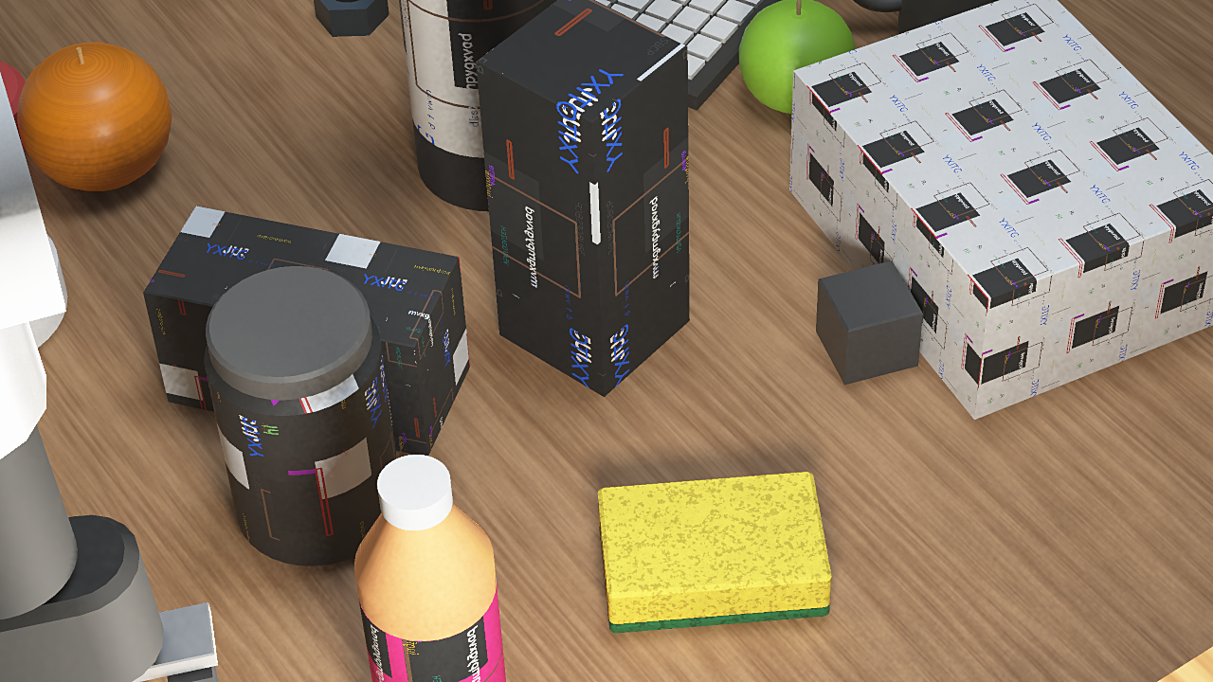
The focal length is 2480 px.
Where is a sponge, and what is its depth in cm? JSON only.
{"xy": [714, 552], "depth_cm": 116.3}
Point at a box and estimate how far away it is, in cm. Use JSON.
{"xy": [588, 188], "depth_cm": 117.3}
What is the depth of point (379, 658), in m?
1.068
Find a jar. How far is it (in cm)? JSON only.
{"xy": [299, 411], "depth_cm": 111.8}
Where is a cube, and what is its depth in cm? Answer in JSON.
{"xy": [868, 322], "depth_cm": 124.9}
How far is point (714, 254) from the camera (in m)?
1.346
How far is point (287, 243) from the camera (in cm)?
124.3
